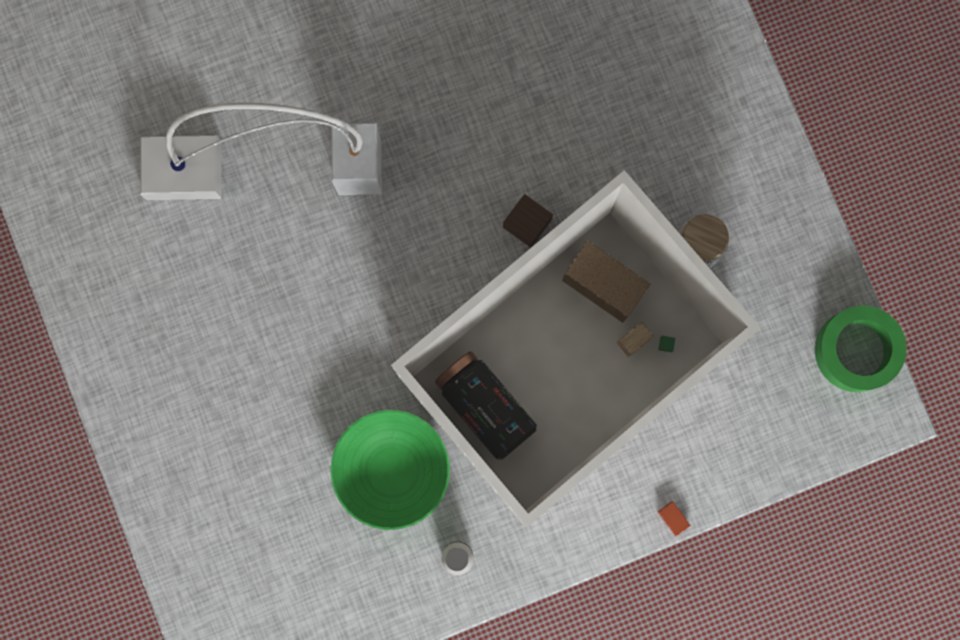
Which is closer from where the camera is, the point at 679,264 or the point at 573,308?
the point at 679,264

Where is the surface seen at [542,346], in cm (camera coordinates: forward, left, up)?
(221.8, -8.6, -3.6)

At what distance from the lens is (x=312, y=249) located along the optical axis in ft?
7.332

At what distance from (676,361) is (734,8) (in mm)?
506

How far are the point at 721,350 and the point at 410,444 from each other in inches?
18.15

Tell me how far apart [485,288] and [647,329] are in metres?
0.288

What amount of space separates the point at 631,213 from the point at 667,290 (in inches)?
6.34

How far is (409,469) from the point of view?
2.199 meters

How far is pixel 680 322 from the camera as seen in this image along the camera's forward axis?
222.1cm

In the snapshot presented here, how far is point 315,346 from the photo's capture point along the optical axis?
7.285 feet

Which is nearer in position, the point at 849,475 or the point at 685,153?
the point at 685,153

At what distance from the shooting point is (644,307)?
2.223 metres

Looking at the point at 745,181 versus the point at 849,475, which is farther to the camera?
the point at 849,475

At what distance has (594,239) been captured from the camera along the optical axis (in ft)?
7.327

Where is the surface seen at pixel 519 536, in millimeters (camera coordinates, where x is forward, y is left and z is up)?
(2193, -54, -294)

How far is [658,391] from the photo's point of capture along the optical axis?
2211 millimetres

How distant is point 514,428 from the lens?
2135mm

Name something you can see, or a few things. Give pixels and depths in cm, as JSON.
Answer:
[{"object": "bowl", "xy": [390, 470], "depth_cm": 219.8}]
